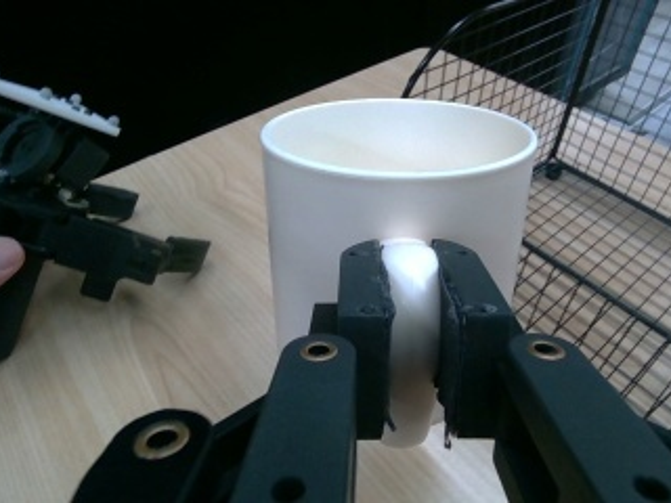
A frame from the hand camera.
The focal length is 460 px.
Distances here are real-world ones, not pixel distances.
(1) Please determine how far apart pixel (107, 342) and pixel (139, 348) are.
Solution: roughly 23mm
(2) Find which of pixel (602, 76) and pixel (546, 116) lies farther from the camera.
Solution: pixel (602, 76)
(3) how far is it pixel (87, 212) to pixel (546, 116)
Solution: roughly 428mm
